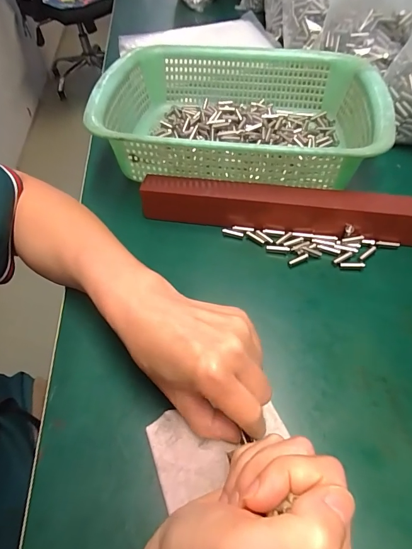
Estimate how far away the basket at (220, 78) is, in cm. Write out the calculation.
Edge pixels: (84, 111), (395, 121)
Actual size ≈ 35.1 cm
Size in pixels = √((395 - 84)² + (121 - 111)²) = 311 px
Focal length ≈ 360 px
Distance = focal length × actual size / size in pixels = 360 × 35.1 / 311 = 40.6 cm
